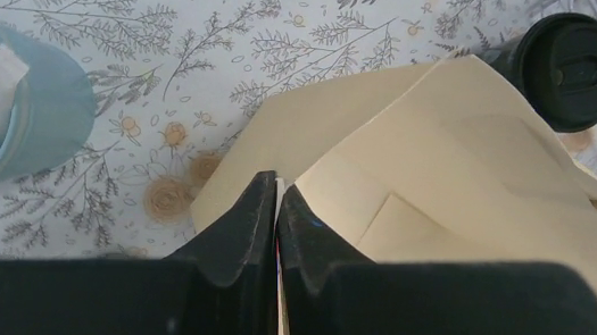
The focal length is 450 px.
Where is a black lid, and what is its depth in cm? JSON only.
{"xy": [574, 70], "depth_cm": 32.1}
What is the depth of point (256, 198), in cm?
11.7
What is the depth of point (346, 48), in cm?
40.0
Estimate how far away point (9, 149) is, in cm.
21.6
